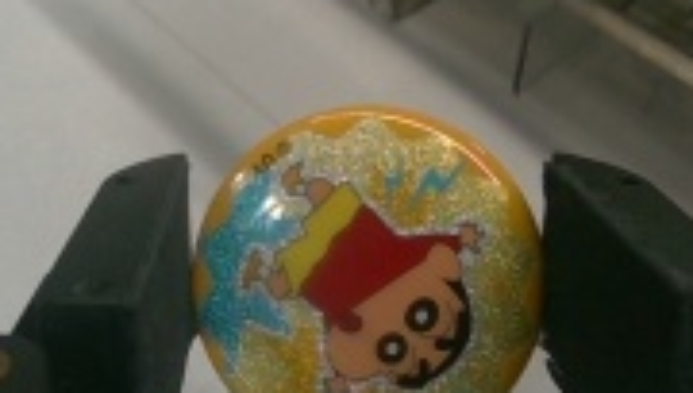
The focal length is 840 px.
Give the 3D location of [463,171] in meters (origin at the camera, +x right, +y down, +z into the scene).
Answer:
(0.012, -0.003, 0.088)

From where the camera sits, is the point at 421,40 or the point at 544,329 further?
the point at 421,40

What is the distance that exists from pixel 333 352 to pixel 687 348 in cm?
3.4

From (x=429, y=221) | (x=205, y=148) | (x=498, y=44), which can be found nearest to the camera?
(x=429, y=221)

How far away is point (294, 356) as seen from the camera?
8.7 centimetres

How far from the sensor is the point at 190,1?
0.265 m

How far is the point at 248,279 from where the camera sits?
88 mm

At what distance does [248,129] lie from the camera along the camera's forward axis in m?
0.236

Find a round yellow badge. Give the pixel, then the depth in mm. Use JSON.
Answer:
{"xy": [367, 283], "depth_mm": 86}

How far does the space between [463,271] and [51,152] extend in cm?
17.4

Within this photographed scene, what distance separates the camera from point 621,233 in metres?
0.080

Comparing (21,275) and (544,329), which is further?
(21,275)

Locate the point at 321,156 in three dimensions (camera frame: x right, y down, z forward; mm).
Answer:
(-3, -4, 88)

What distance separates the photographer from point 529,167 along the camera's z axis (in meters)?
0.228

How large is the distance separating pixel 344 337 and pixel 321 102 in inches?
6.30

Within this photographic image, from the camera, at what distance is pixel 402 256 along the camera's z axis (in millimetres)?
87

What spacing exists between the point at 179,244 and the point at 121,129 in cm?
15.8

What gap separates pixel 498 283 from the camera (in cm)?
8.8
